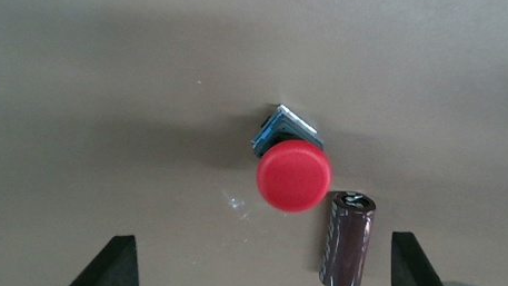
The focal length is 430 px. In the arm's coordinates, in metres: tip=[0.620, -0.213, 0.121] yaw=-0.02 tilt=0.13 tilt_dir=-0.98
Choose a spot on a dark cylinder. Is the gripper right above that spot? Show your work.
Dark cylinder: pixel (347, 239)
Where the gripper would land: (265, 186)
Gap right in the image ≈ 0.052 m
Gap up in the image ≈ -0.065 m
Image right, in the arm's axes = (cos(yaw), sin(yaw)) = (cos(-0.02), sin(-0.02)) = (1.000, -0.020)
Image up, in the arm's axes = (-sin(yaw), cos(yaw)) = (0.020, 1.000)
Move = gap right * image right + gap up * image up = 0.052 * (1.000, -0.020) + (-0.065) * (0.020, 1.000) = (0.051, -0.066) m
Target = tip + move = (0.620, -0.213) + (0.051, -0.066) = (0.671, -0.279) m
Distance to move = sqrt(0.051^2 + (-0.066)^2) = 0.083 m
Lined up (within 0.02 m)? 0.083 >= 0.02, so no
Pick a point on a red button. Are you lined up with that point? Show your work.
Red button: pixel (292, 176)
Where the gripper would land: (265, 186)
Gap right in the image ≈ 0.014 m
Gap up in the image ≈ 0.004 m
Image right, in the arm's axes = (cos(yaw), sin(yaw)) = (cos(-0.02), sin(-0.02)) = (1.000, -0.020)
Image up, in the arm's axes = (-sin(yaw), cos(yaw)) = (0.020, 1.000)
Move = gap right * image right + gap up * image up = 0.014 * (1.000, -0.020) + 0.004 * (0.020, 1.000) = (0.014, 0.004) m
Target = tip + move = (0.620, -0.213) + (0.014, 0.004) = (0.634, -0.209) m
Distance to move = sqrt(0.014^2 + 0.004^2) = 0.015 m
Lined up (within 0.02 m)? 0.015 < 0.02, so yes
